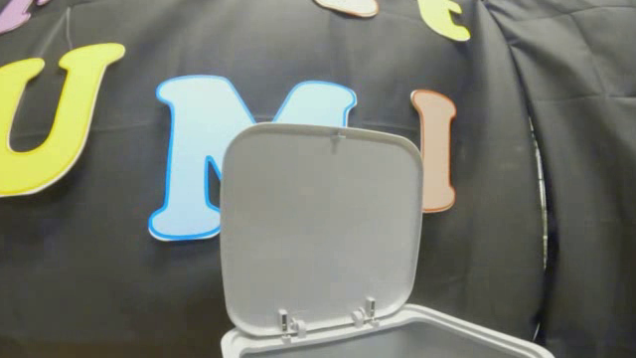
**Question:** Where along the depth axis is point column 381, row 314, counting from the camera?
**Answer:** 12 inches

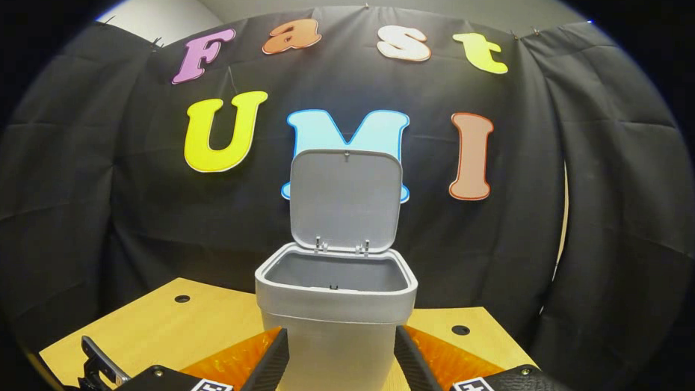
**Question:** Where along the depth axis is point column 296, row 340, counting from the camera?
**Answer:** 9 inches

